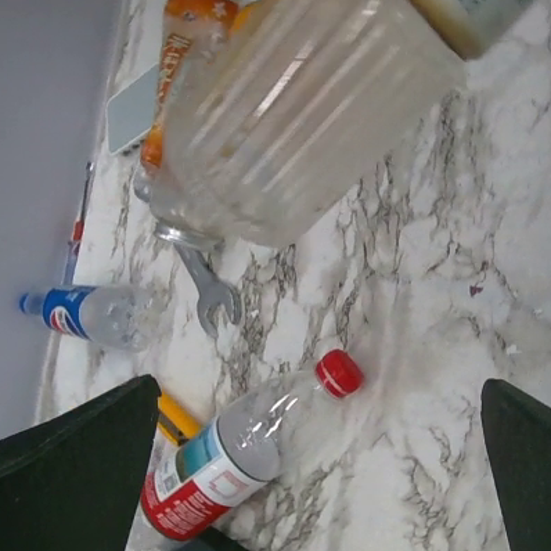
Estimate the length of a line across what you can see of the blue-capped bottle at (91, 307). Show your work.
Actual span: about 5.0 cm
Opposite edges: (86, 338), (95, 287)
Span in pixels = sqrt((95 - 86)^2 + (338 - 287)^2) = 52 px
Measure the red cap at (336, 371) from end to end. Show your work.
Actual span: about 3.1 cm
Opposite edges: (324, 356), (353, 391)
Span in pixels = sqrt((353 - 324)^2 + (391 - 356)^2) = 45 px
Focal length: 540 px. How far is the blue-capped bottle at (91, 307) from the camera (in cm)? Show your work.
Depth = focal length * actual span / span in pixels = 540 * 5.0 / 52 = 51.9 cm
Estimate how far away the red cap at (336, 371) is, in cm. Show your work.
Depth = focal length * actual span / span in pixels = 540 * 3.1 / 45 = 37.2 cm
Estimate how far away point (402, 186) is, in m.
0.40
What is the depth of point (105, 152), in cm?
62.7
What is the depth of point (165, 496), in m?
0.40
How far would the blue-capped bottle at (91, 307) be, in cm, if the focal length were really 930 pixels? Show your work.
Depth = focal length * actual span / span in pixels = 930 * 5.0 / 52 = 89.4 cm
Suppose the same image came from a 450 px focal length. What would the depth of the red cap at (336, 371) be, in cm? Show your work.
Depth = focal length * actual span / span in pixels = 450 * 3.1 / 45 = 31.0 cm
